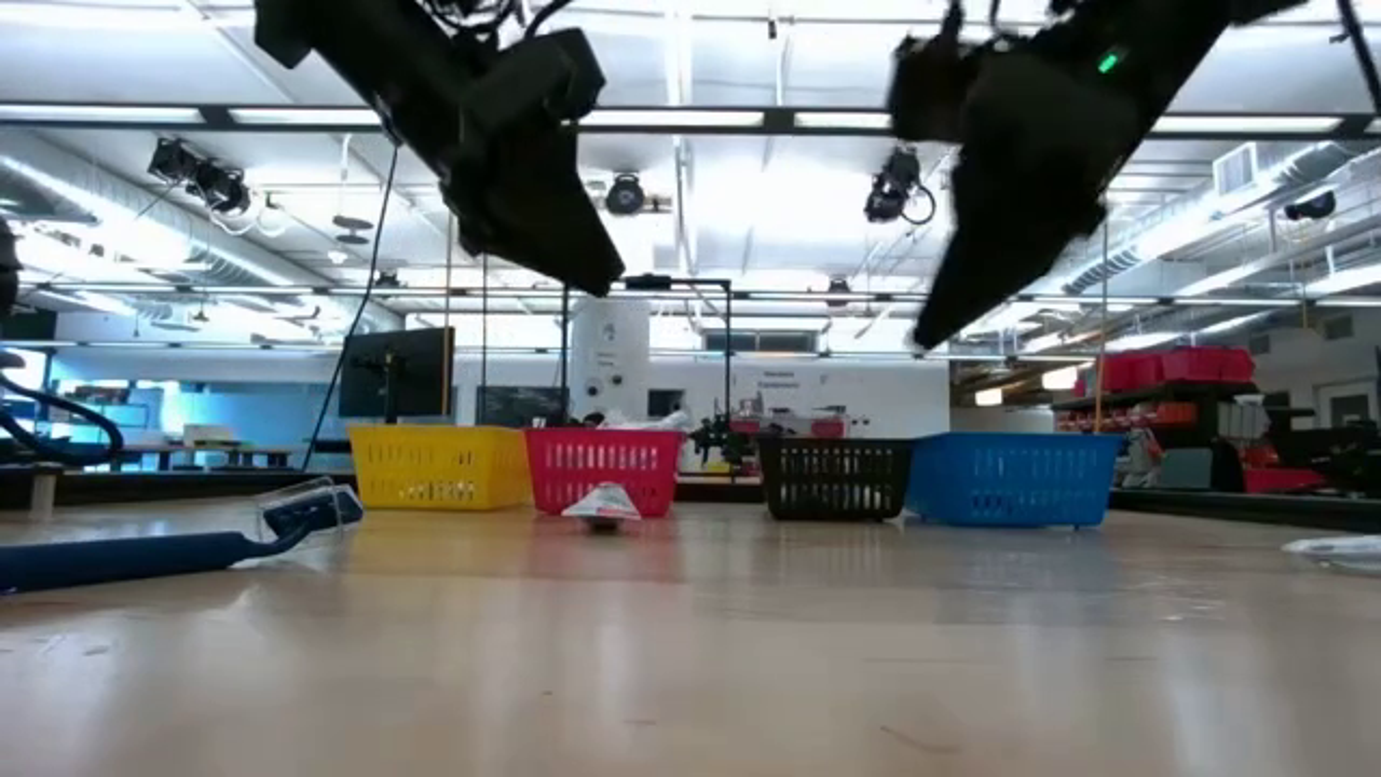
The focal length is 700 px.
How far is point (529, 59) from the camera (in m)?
0.30
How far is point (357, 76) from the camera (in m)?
0.36
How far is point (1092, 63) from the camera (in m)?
0.29
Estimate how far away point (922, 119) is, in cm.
34.2
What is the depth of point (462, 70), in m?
0.36
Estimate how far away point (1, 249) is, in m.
0.40
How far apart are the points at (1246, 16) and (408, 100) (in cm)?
39.5
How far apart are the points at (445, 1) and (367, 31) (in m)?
0.05
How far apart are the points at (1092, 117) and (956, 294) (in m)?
0.10
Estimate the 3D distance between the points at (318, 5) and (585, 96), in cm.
13.8
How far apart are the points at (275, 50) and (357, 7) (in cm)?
5.4
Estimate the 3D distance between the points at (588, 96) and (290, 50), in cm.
15.6
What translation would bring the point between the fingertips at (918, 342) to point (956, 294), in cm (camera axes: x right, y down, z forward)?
1.2, -2.1, -1.7
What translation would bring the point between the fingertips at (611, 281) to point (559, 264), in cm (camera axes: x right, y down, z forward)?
-3.2, -1.2, 1.2
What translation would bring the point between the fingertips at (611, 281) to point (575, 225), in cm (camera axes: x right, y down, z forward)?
-1.5, -2.3, -3.6
